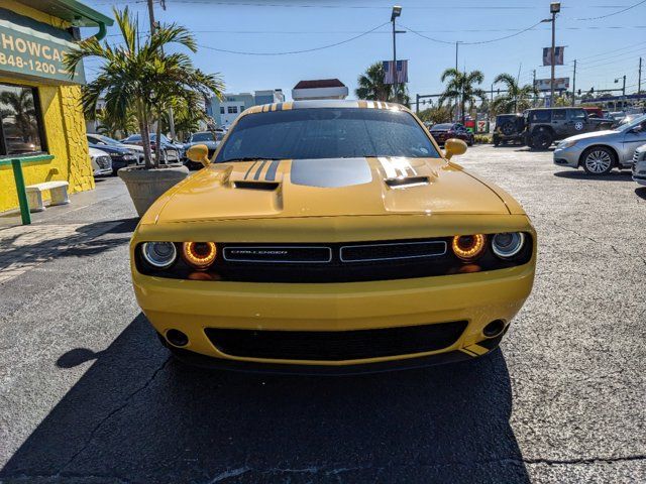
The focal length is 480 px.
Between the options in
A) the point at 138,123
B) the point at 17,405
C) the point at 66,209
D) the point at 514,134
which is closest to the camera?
the point at 17,405

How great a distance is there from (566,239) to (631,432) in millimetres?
3722

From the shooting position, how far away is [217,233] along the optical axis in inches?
80.0

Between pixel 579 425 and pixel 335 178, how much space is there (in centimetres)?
164

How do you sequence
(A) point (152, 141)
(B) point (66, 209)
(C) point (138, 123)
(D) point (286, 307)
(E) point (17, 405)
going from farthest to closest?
(A) point (152, 141)
(B) point (66, 209)
(C) point (138, 123)
(E) point (17, 405)
(D) point (286, 307)

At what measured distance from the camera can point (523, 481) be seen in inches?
73.0

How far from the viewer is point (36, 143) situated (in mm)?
10219

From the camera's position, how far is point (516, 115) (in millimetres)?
23984

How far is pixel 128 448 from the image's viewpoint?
6.93 feet

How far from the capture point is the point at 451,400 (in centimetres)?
239

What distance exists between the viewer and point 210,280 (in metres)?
2.04

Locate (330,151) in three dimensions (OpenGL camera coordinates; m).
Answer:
(0.05, 0.61, -3.23)

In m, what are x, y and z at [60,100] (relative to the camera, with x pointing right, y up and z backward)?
(-5.87, 3.17, -10.70)

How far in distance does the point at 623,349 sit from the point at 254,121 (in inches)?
118

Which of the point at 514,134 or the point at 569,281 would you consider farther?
the point at 514,134

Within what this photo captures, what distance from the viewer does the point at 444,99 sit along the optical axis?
44438 mm

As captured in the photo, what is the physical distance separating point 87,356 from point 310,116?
90.5 inches

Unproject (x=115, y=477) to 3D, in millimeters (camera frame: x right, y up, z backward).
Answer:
(-840, -955, -1942)

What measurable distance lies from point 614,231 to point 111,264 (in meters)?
5.74

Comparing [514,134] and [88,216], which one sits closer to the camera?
[88,216]

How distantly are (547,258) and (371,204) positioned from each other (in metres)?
3.28

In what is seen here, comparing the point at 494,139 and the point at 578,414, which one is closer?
the point at 578,414

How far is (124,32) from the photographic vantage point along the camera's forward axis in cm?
691
